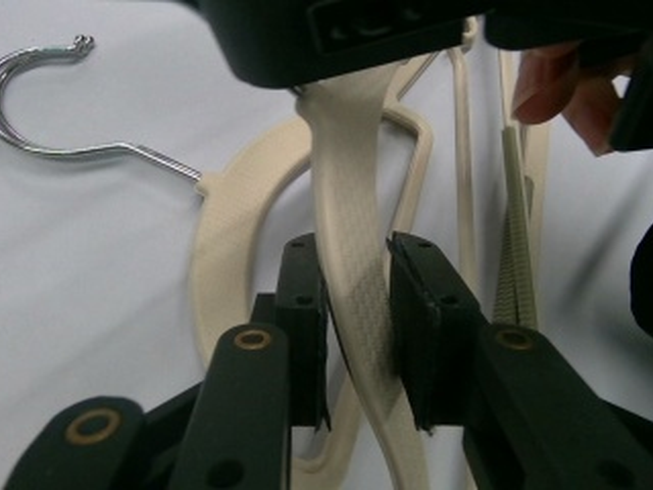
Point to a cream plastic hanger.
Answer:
(358, 284)

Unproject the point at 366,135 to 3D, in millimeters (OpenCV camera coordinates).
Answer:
(8, -21, 86)

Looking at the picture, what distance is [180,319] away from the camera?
135 mm

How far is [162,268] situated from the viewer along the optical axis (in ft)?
0.46

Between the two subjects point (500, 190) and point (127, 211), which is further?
point (500, 190)

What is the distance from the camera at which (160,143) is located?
0.16 metres

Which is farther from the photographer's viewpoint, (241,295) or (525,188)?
(525,188)

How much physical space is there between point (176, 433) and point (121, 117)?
12.8cm

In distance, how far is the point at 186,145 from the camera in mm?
160

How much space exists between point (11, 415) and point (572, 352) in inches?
7.70

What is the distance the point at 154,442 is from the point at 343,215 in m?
0.05

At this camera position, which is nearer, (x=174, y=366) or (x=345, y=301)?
(x=345, y=301)

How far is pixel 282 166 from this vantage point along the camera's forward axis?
170 mm

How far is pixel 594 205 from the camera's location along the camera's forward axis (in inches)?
8.98

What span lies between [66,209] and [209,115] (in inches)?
2.47

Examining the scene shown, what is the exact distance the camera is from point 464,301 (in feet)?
0.25

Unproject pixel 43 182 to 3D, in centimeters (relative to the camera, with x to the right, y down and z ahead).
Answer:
(-9.0, -2.0, 13.7)

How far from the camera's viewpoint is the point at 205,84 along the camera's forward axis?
0.17 m
